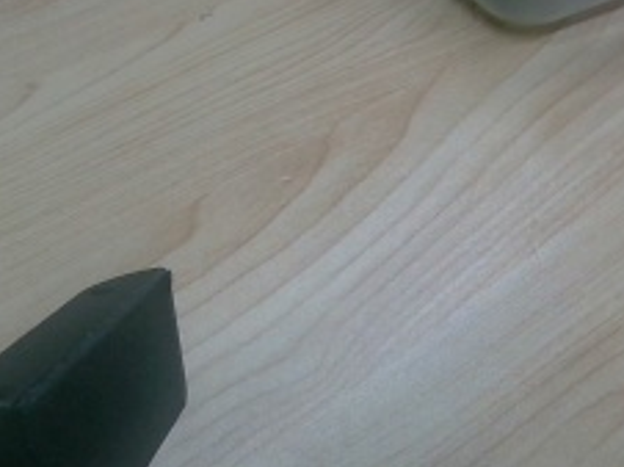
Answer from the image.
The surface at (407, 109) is 0.000 m above the tabletop.
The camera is 0.137 m above the tabletop.
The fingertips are 0.051 m off the tabletop.
